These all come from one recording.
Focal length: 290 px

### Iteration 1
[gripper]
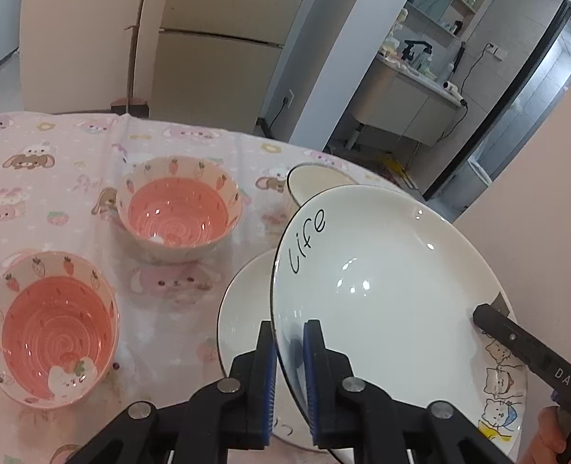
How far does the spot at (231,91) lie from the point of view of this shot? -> Depth: 1.083 m.
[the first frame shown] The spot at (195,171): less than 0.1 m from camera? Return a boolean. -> False
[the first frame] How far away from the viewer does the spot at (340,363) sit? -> It's roughly 0.086 m from the lens.

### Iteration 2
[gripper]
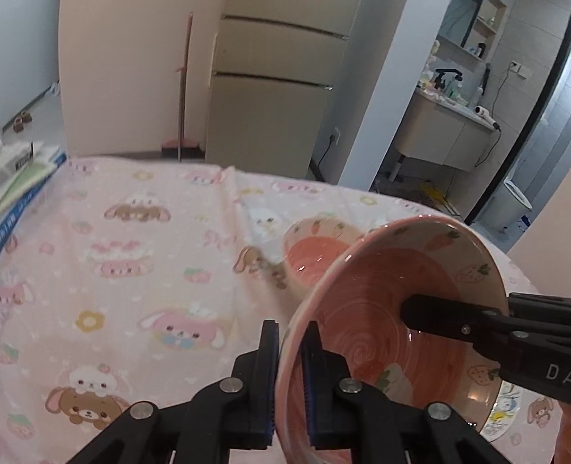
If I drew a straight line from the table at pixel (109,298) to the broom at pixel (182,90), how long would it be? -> The distance is about 1.175 m.
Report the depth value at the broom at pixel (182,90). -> I'd estimate 1.139 m.
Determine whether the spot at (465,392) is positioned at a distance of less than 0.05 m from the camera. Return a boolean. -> False
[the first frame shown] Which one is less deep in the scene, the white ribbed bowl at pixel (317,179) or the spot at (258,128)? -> The closer one is the white ribbed bowl at pixel (317,179).
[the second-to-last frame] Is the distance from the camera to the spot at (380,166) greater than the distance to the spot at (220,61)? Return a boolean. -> True
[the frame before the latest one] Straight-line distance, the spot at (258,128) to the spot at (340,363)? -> Straight line: 1.824 m.
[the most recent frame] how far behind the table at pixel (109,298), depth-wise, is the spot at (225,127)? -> My estimate is 0.873 m.
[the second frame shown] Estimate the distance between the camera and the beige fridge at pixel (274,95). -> Roughly 1.060 m.
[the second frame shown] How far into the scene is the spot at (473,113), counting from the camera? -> 1.477 m or so.
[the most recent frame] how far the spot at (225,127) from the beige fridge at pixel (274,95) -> Around 0.238 m.
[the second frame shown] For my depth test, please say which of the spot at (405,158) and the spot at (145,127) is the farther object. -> The spot at (405,158), I'd say.
